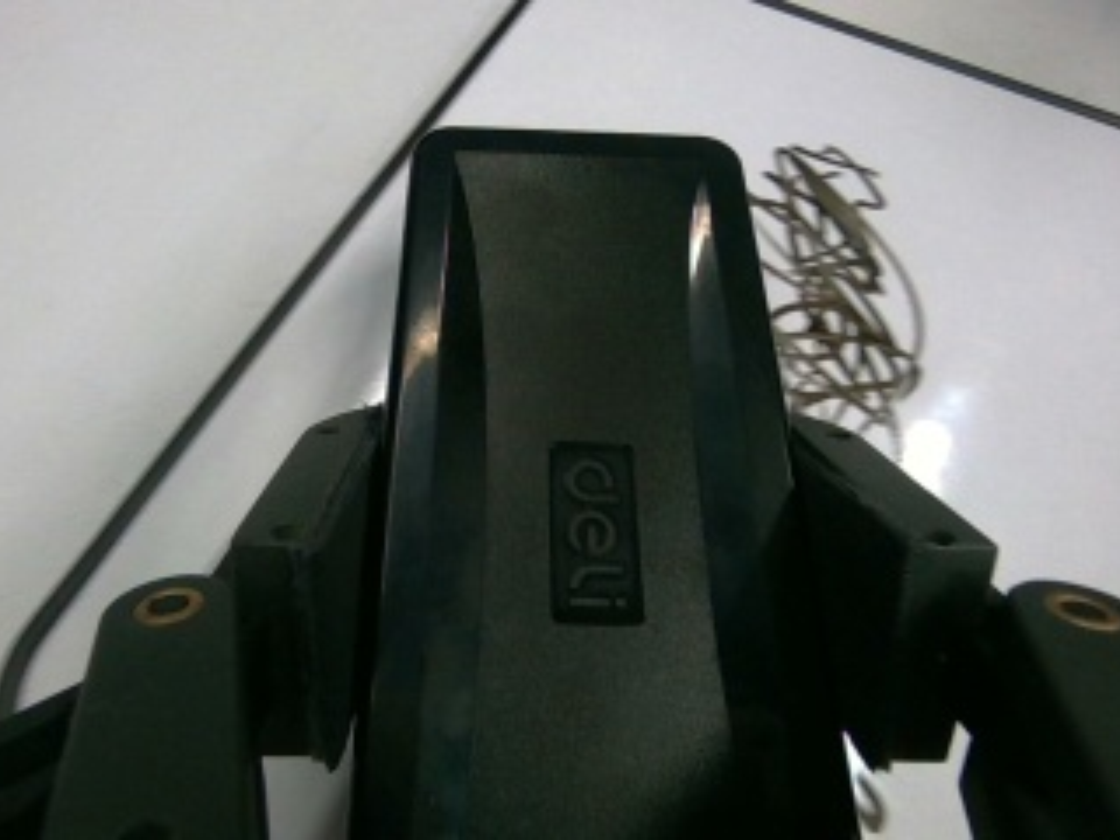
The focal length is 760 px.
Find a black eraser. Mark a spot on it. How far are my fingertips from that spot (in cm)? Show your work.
Where the fingertips would meet: pixel (572, 470), depth ≈ 11.4 cm
Black eraser: pixel (579, 460), depth ≈ 8.0 cm
Forward = object depth - fingertip depth = 8.0 - 11.4 = -3.4 cm
Right of the fingertips ≈ -0.2 cm
Down from the fingertips ≈ -0.3 cm
Distance = √(forward² + right² + down²) = √((-3.4)² + (-0.2)² + (-0.3)²) = 3.4 cm
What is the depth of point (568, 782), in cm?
6.6
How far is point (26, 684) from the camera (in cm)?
10.6
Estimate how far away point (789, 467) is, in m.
0.081
